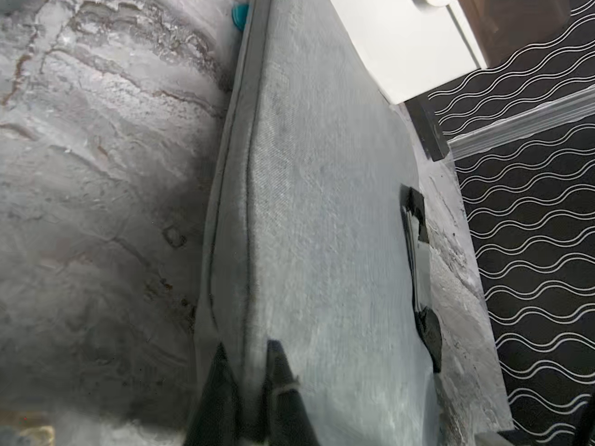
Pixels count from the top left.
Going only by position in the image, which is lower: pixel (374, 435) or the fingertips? pixel (374, 435)
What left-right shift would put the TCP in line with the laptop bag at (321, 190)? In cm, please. right: 4.0 cm
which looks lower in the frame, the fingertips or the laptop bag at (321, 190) the fingertips
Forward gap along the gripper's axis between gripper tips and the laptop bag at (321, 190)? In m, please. 0.107 m
